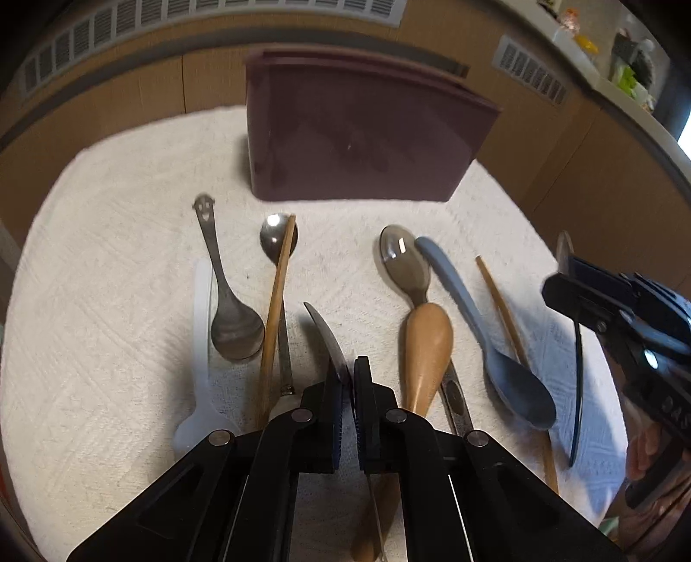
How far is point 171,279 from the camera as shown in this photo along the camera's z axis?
0.128m

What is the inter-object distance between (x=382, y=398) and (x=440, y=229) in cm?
14.7

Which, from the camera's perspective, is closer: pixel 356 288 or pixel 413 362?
pixel 413 362

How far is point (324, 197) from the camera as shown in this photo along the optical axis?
0.176 metres

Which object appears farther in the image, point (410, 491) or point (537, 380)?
point (537, 380)

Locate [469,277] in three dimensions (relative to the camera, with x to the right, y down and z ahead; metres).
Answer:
(0.086, -0.010, 0.170)

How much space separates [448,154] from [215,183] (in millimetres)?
176

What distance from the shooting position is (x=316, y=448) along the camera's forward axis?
66 millimetres

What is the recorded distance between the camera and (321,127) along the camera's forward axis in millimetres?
129

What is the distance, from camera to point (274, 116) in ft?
0.380

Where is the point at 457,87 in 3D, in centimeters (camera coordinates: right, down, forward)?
(9.2, -16.9, 15.7)

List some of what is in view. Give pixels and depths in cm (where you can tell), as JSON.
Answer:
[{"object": "white plastic spoon", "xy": [201, 346], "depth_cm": 11.3}, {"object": "steel spoon", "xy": [277, 240], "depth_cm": 15.3}, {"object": "chopstick", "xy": [277, 303], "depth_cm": 12.9}, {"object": "wooden-handled spoon", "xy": [415, 311], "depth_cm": 13.5}, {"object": "white towel", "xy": [108, 303]}, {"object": "smiley-handled metal spoon", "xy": [229, 311], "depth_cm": 12.5}]

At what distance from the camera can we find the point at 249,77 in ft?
0.302

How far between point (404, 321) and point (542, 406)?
9.8 centimetres

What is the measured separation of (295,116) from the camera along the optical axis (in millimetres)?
119

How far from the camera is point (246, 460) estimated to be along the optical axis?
62mm

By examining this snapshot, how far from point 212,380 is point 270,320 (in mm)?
41

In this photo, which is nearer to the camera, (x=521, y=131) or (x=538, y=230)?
(x=521, y=131)
